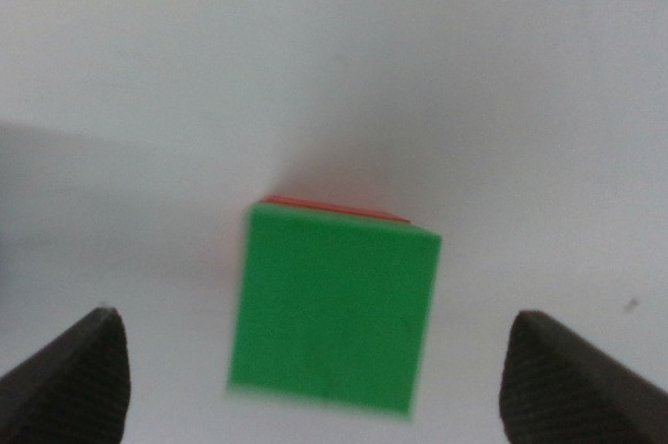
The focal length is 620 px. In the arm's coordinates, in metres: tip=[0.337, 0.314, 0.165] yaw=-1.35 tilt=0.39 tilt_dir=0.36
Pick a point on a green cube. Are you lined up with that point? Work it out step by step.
Green cube: at (341, 267)
Going straight down, the gripper lands at: (314, 320)
Gap right in the picture ~ 0.007 m
Gap up in the picture ~ 0.015 m
Picture right, in the arm's axes = (cos(yaw), sin(yaw)) = (cos(-1.35), sin(-1.35)) = (0.219, -0.976)
Picture up, in the arm's axes = (-sin(yaw), cos(yaw)) = (0.976, 0.219)
Move = gap right * picture right + gap up * picture up = 0.007 * (0.219, -0.976) + 0.015 * (0.976, 0.219) = (0.016, -0.004) m
Target = tip + move = (0.337, 0.314) + (0.016, -0.004) = (0.353, 0.310) m
Length of the move = sqrt(0.016**2 + (-0.004)**2) = 0.016 m
Lined up (within 0.02 m)? 0.016 < 0.02, so yes
